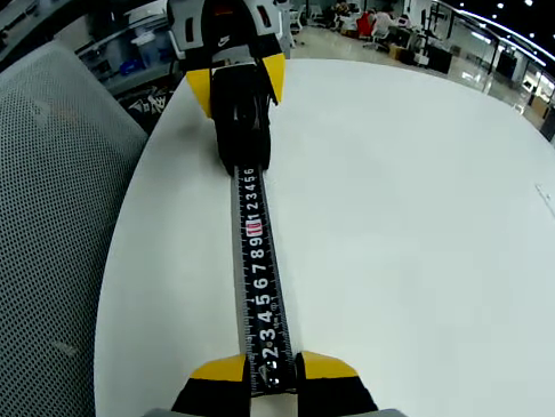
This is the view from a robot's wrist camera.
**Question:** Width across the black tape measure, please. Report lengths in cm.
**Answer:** approx. 2 cm

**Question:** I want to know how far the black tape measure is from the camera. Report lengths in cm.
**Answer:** approx. 11 cm

